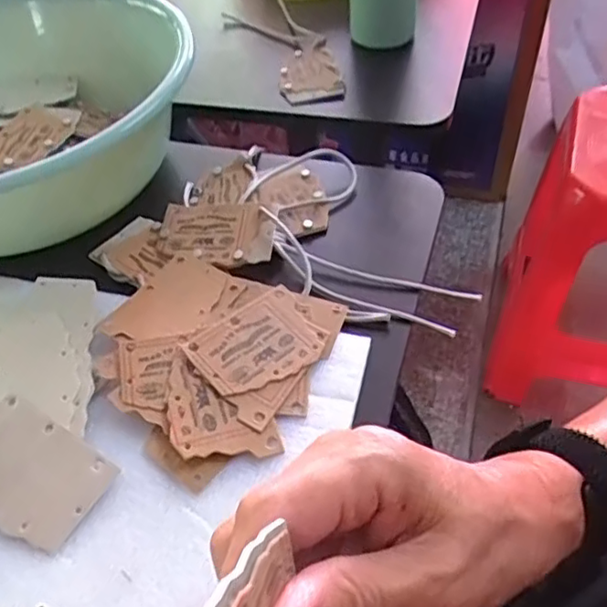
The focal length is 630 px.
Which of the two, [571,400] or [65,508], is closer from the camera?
[65,508]

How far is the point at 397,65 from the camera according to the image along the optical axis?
27.20 inches

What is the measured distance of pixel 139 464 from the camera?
0.338 meters

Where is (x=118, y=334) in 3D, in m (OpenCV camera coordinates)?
(-0.113, 0.019, 0.387)

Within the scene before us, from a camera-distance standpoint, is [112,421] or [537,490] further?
[112,421]

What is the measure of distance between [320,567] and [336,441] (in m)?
0.041

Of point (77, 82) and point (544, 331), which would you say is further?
point (544, 331)

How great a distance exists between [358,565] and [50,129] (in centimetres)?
47.3

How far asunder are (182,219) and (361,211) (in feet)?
0.451

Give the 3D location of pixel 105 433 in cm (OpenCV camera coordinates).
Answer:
(-11.0, 7.2, 35.1)

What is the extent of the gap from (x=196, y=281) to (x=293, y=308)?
0.071m

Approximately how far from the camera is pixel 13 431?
0.346 meters

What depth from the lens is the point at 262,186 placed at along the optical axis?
0.509 m

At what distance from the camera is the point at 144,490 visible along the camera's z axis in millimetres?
329

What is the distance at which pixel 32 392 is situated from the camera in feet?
1.179

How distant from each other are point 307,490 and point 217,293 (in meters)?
0.238

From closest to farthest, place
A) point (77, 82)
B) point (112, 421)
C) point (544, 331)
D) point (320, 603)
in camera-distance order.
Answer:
point (320, 603), point (112, 421), point (77, 82), point (544, 331)

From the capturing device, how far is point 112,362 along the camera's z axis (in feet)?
1.215

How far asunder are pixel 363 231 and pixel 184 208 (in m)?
0.136

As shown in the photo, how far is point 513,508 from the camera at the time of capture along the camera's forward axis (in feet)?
0.700

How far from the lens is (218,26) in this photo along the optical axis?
73.6cm

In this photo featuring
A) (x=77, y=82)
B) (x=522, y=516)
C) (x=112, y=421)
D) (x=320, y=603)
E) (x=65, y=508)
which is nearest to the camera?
(x=320, y=603)

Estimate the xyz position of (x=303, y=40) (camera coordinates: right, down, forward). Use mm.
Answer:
(0, -280, 675)
